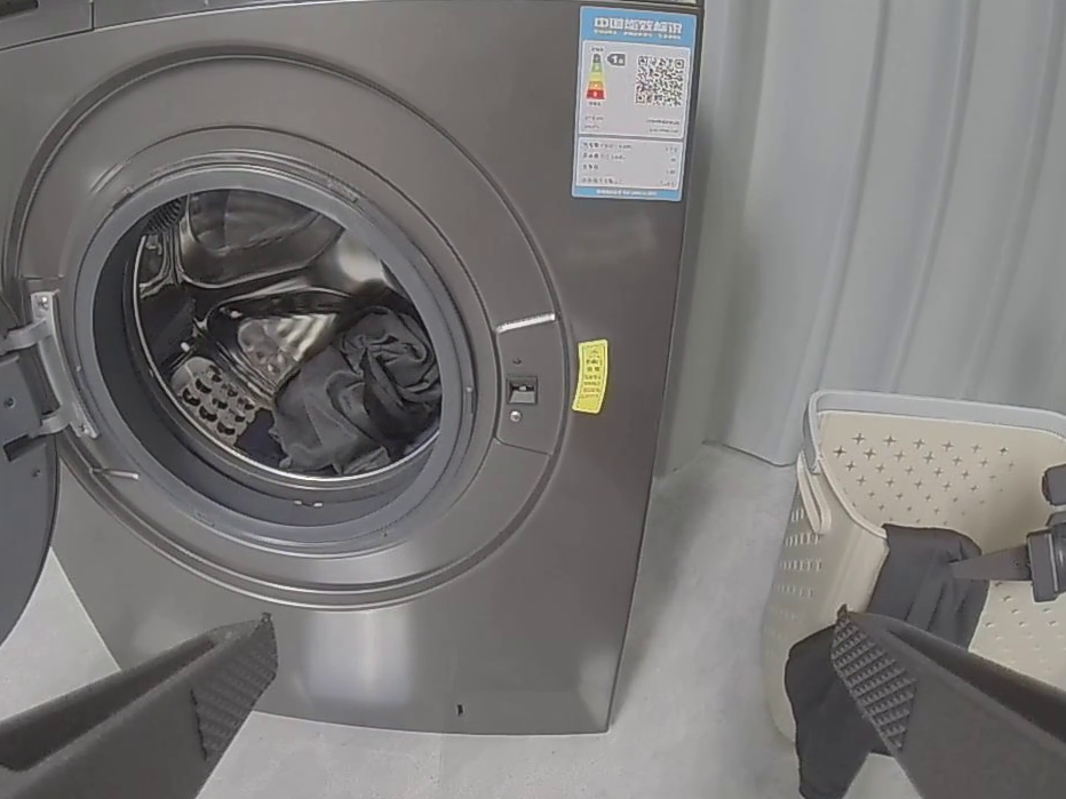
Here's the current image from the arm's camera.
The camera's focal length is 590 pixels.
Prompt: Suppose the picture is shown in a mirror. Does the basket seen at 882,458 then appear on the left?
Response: Yes.

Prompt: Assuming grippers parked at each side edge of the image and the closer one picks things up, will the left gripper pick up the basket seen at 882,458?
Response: No.

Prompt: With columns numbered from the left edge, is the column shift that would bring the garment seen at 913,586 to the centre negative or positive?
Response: Negative.

